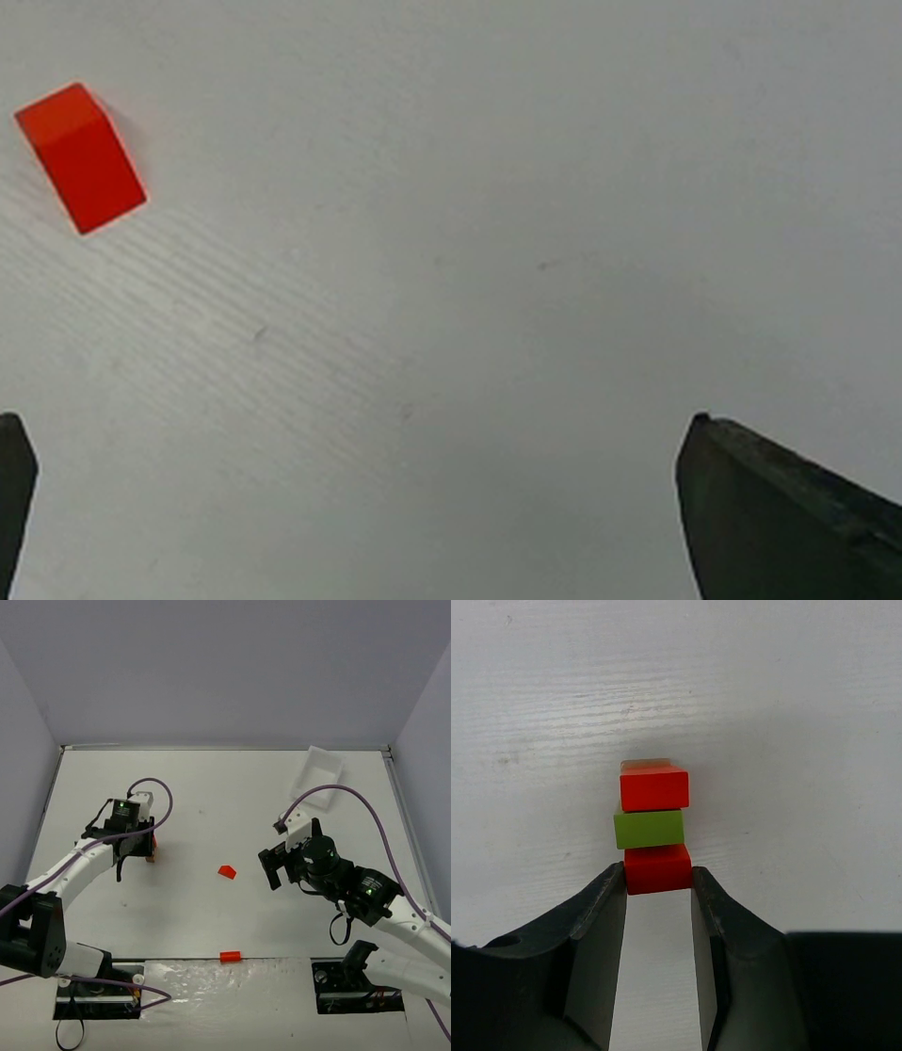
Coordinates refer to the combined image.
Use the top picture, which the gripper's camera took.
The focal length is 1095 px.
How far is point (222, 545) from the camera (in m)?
0.34
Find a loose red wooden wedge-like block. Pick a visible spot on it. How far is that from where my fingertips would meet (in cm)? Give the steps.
Where the fingertips would meet: pixel (347, 441), depth: about 14.9 cm
Loose red wooden wedge-like block: pixel (78, 155), depth: about 34.3 cm
Forward = object depth - fingertip depth = 34.3 - 14.9 = 19.4 cm
Right of the fingertips: about -8.4 cm
Down from the fingertips: about -6.3 cm
Distance = sqrt(forward^2 + right^2 + down^2) = sqrt(19.4^2 + (-8.4)^2 + (-6.3)^2) = 22.1 cm
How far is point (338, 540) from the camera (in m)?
0.34
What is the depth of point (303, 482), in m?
0.35
